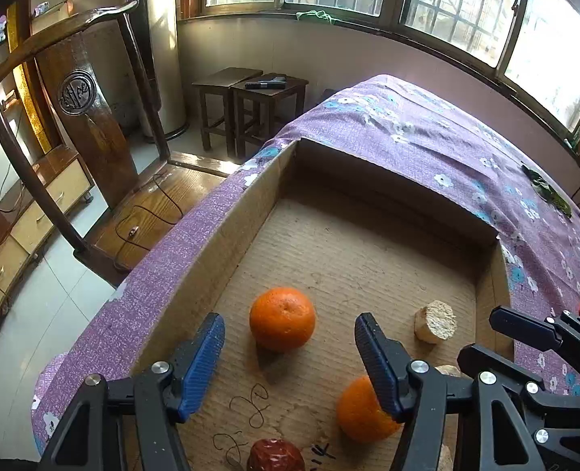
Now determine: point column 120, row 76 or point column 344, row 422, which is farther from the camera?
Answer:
Point column 120, row 76 is farther.
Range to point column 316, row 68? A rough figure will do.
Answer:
Depth: 1131 millimetres.
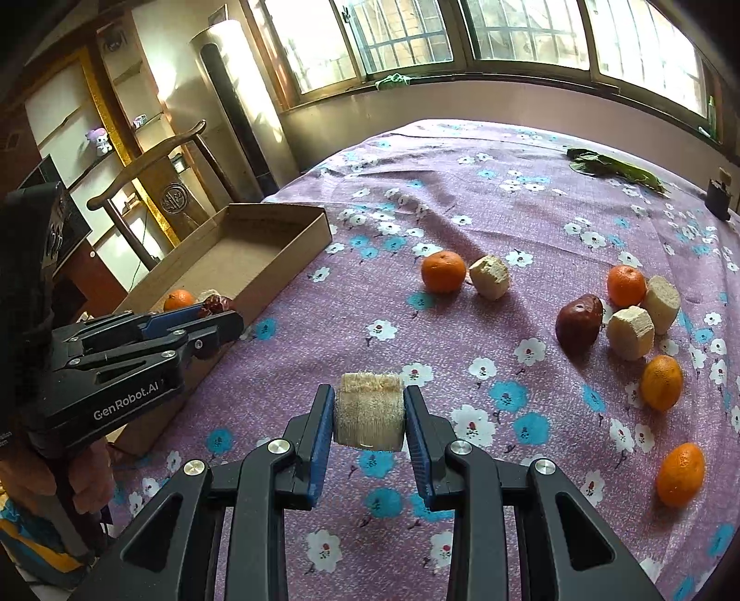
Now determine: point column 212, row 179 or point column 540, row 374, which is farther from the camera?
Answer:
Point column 212, row 179 is farther.
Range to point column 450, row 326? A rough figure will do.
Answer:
Depth: 187 millimetres.
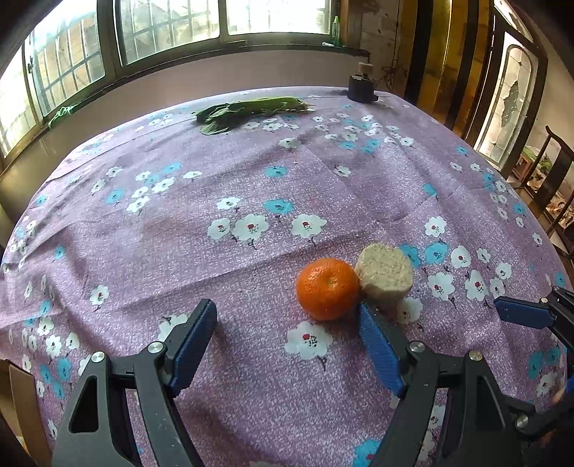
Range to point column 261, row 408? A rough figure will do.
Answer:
Depth: 90 millimetres.
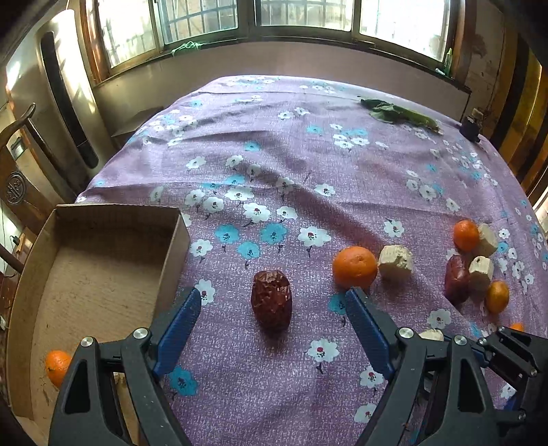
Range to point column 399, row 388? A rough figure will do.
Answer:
Depth: 42 millimetres.
